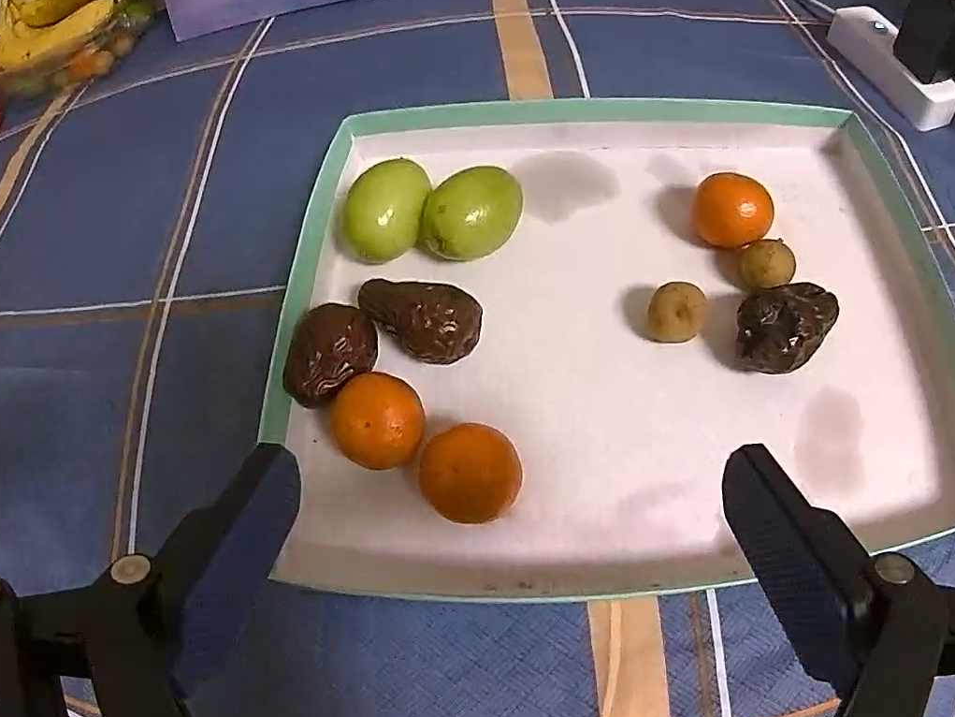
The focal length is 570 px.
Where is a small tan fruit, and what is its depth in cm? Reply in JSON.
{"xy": [678, 306], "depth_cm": 22.1}
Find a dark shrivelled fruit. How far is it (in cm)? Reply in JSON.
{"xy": [434, 323], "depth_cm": 21.6}
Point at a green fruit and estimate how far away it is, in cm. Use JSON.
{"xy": [470, 218], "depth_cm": 24.1}
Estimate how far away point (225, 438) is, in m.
0.22
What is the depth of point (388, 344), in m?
0.24
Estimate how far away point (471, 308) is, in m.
0.22
